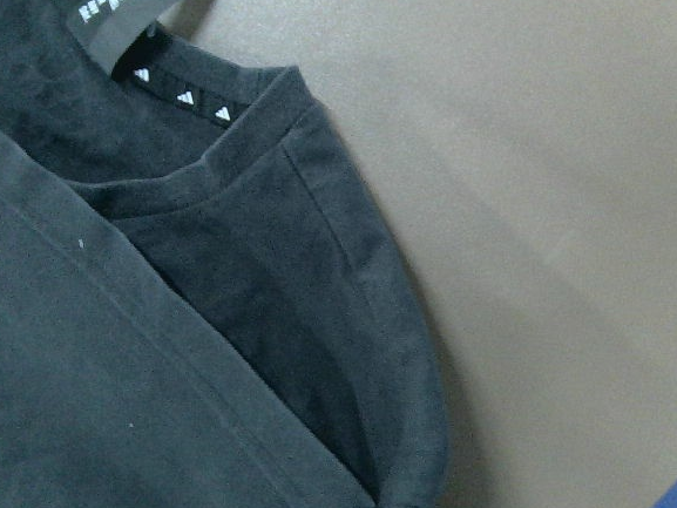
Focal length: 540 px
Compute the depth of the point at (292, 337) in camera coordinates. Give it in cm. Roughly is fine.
20 cm
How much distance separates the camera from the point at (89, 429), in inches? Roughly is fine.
8 in
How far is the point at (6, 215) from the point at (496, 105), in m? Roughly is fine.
0.20 m
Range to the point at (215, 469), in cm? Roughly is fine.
20 cm
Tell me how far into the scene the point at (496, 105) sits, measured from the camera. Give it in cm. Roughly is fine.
19 cm
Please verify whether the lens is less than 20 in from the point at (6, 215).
yes
